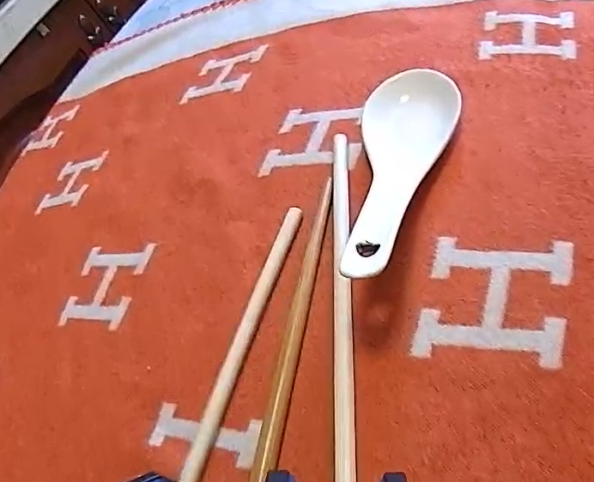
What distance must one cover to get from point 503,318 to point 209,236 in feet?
0.421

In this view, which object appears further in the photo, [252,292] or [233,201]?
[233,201]

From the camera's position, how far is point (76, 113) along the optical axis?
0.393 m

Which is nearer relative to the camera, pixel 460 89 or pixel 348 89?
pixel 460 89

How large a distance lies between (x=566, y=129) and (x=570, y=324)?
86 mm

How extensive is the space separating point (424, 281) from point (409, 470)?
62mm

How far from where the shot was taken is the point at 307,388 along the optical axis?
165 millimetres

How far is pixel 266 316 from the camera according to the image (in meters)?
0.189

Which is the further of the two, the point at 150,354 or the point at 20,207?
the point at 20,207

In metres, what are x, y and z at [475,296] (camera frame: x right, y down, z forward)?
(0.056, 0.016, 0.160)

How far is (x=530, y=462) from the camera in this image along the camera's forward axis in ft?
0.402

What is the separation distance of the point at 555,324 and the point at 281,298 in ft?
0.313

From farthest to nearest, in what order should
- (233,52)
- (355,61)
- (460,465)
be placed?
(233,52) → (355,61) → (460,465)

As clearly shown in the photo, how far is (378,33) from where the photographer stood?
27.5 cm

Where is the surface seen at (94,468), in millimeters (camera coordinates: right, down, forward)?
(-81, 85, 181)

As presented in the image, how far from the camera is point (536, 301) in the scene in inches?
5.91

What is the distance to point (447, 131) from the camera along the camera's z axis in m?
0.197

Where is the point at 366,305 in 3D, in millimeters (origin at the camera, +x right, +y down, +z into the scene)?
(23, 21, 174)

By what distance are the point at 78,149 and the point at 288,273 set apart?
22.7 cm

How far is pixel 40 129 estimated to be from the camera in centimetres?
41.3

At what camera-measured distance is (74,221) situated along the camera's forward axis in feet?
0.952

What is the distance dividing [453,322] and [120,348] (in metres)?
0.136

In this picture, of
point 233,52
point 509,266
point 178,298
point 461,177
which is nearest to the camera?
point 509,266
